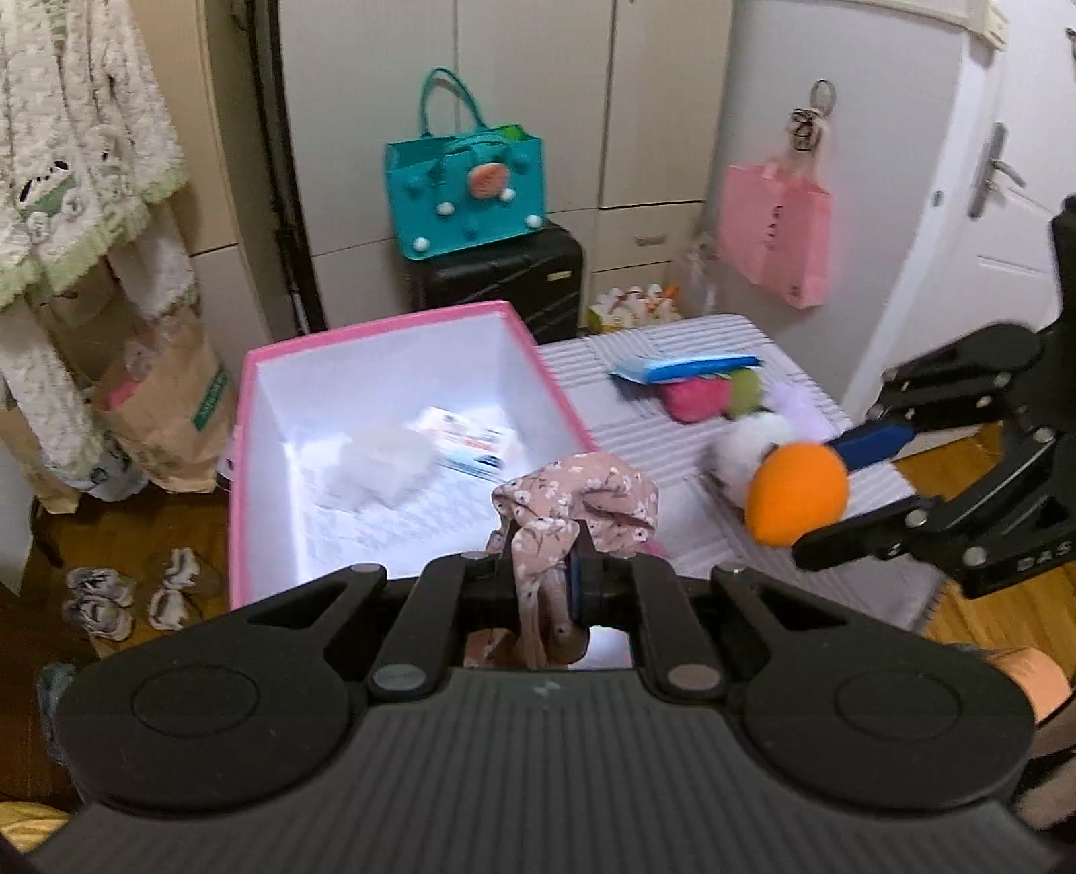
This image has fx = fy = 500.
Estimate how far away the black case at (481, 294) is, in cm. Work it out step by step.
True size ~ 35.5 cm
Edge pixels: (412, 306), (581, 277)
Size in pixels = sqrt((581 - 412)**2 + (306 - 277)**2) = 171 px
Distance = focal length * true size / size in pixels = 500 * 35.5 / 171 = 103.8 cm
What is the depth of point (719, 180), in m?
1.208
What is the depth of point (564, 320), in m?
1.097
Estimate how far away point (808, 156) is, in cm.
86.6
